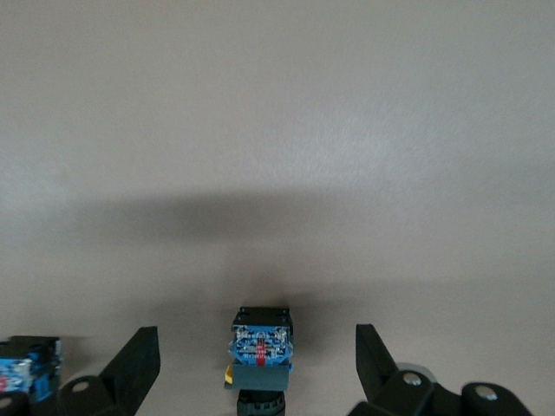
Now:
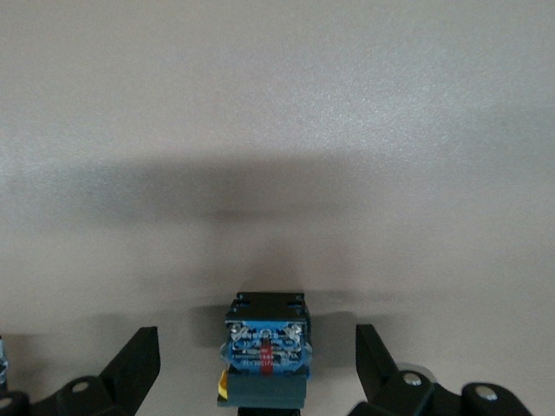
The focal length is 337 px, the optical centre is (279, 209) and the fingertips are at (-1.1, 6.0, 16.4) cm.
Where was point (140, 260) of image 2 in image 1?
[162, 275]
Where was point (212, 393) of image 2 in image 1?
[221, 378]
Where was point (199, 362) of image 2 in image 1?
[213, 354]
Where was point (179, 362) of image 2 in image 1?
[198, 354]
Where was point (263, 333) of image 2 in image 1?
[259, 334]
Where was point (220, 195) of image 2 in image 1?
[224, 224]
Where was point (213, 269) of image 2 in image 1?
[223, 282]
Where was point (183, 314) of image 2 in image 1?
[200, 315]
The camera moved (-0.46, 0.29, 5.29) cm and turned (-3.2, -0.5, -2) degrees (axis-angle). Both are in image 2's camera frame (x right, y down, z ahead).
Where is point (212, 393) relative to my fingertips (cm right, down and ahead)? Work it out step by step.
Match in image 1: (221, 378)
Lens distortion: small
Without the rotation = (221, 378) rotated by (3.2, 0.5, 2) degrees = (220, 353)
Parallax in y = 353 - 393 = -40 px
Pixels from centre = 353 - 209 = 144 px
Depth = (focal length * move down - pixels from centre * move ahead) / parallax = (337 * 0.29 - 144 * 5.29) / (-40) = (97.73 - 761.76) / (-40) = -664.03 / (-40) = 16.6 cm
Right of the camera = (x - centre x) * depth / focal length = (212 - 279) * 16.6 / 337 = -3.3 cm
Down from the camera = (y - centre y) * depth / focal length = (393 - 209) * 16.6 / 337 = 9.1 cm
Offset = (right, down, depth) - fingertips = (-3.3, 9.1, 16.6) - (-1.1, 6.0, 16.4) = (-2.2, 3.1, 0.2) cm
Is that point where the fingertips would close? no
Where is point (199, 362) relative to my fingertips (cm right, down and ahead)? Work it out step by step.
Match in image 1: (213, 354)
Lens distortion: small
Without the rotation = (213, 354) rotated by (3.2, 0.5, 2) degrees = (213, 330)
Parallax in y = 330 - 362 = -32 px
Pixels from centre = 330 - 209 = 121 px
Depth = (focal length * move down - pixels from centre * move ahead) / parallax = (337 * 0.29 - 121 * 5.29) / (-32) = (97.73 - 640.09) / (-32) = -542.36 / (-32) = 16.9 cm
Right of the camera = (x - centre x) * depth / focal length = (199 - 279) * 16.9 / 337 = -4.0 cm
Down from the camera = (y - centre y) * depth / focal length = (362 - 209) * 16.9 / 337 = 7.7 cm
Offset = (right, down, depth) - fingertips = (-4.0, 7.7, 16.9) - (-1.1, 6.0, 16.4) = (-2.9, 1.7, 0.5) cm
Is that point where the fingertips would close? no
